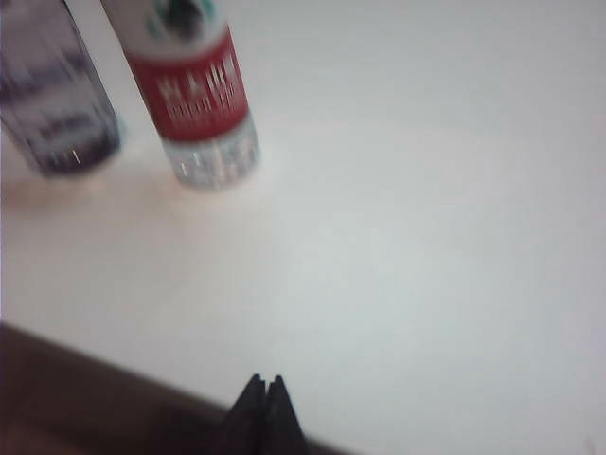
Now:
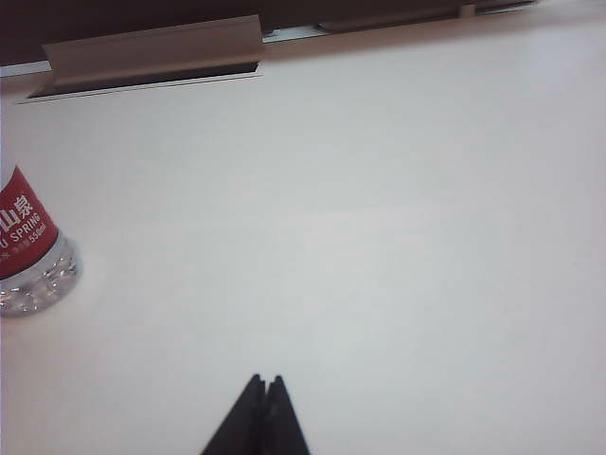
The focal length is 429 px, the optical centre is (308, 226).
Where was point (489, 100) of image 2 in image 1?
out of view
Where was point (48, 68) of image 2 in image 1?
out of view
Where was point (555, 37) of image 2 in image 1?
out of view
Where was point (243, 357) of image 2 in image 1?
[437, 277]
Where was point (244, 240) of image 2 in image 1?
[432, 154]
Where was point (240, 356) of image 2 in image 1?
[434, 276]
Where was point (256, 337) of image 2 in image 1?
[451, 260]
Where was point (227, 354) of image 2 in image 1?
[418, 270]
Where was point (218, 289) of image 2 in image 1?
[403, 200]
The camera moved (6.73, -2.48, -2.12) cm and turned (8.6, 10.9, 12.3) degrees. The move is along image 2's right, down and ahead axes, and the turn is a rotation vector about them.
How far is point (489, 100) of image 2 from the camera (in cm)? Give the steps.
Match in image 1: out of view, so can't triangulate
Estimated depth: about 44.8 cm
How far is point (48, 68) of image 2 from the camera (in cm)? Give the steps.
Match in image 1: out of view, so can't triangulate
Estimated depth: about 79.3 cm
